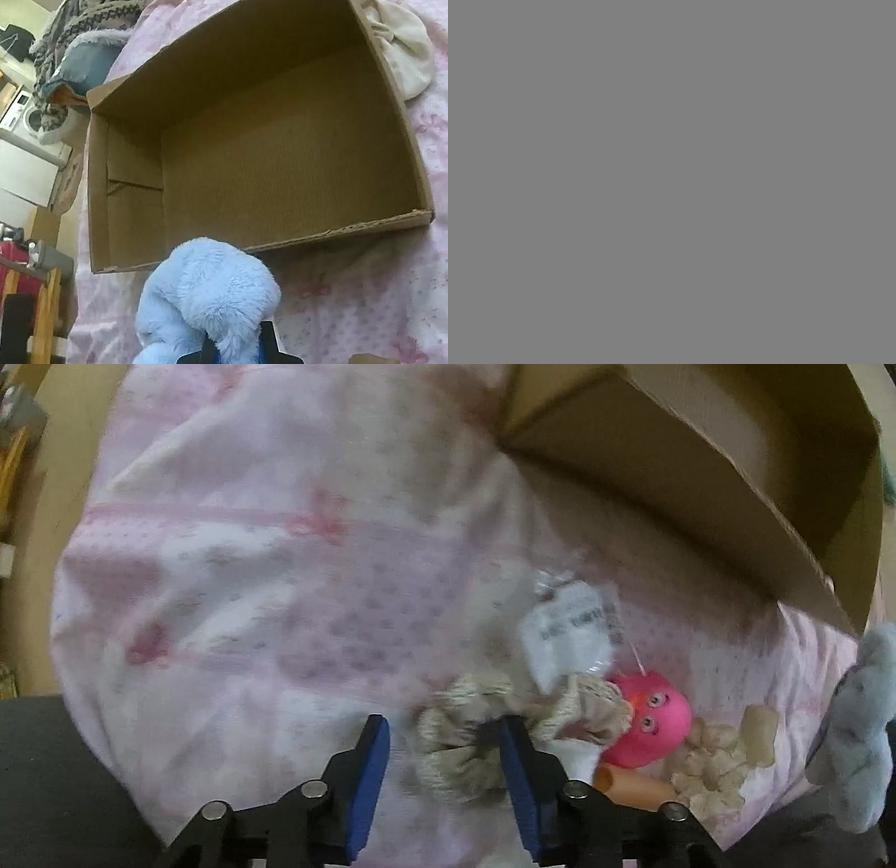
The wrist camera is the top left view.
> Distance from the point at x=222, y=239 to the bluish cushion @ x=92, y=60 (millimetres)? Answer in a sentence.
The bluish cushion @ x=92, y=60 and the point at x=222, y=239 are 594 mm apart.
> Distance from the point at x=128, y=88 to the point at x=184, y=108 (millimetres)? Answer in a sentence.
The point at x=184, y=108 and the point at x=128, y=88 are 76 mm apart.
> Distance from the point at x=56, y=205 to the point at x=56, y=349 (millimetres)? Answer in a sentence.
The point at x=56, y=349 and the point at x=56, y=205 are 1435 mm apart.
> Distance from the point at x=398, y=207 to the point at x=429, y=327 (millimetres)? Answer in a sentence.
The point at x=429, y=327 and the point at x=398, y=207 are 91 mm apart.
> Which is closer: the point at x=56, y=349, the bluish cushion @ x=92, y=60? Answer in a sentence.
In the comparison between the point at x=56, y=349 and the bluish cushion @ x=92, y=60, the closer to the camera is the bluish cushion @ x=92, y=60.
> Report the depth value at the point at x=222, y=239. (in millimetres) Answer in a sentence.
The point at x=222, y=239 has a depth from the camera of 299 mm.
